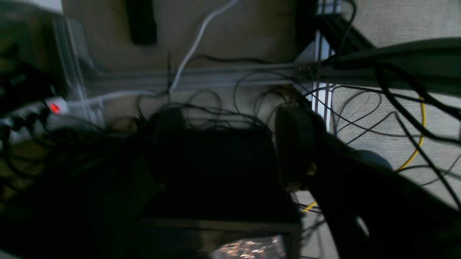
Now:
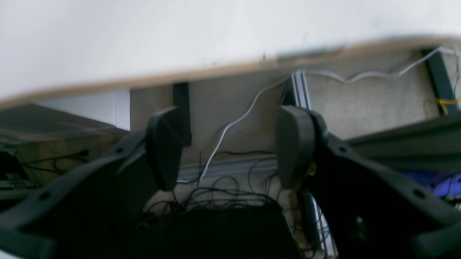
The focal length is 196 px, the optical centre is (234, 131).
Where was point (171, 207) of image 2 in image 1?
[137, 125]
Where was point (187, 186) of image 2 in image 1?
[155, 100]
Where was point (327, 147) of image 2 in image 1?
on the gripper
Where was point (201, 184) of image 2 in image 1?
[173, 98]
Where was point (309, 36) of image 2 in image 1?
out of view
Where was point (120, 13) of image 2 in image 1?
out of view
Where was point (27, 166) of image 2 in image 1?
out of view
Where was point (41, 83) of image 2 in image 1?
out of view
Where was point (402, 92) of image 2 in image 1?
out of view
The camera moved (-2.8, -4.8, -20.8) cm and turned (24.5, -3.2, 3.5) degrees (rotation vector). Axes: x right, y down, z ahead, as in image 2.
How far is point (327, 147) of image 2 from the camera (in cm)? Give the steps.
In image 1: it moves with the camera, so can't triangulate
Estimated depth: about 7.7 cm
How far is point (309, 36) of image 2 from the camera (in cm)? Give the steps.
In image 1: out of view, so can't triangulate
Estimated depth: about 16.9 cm
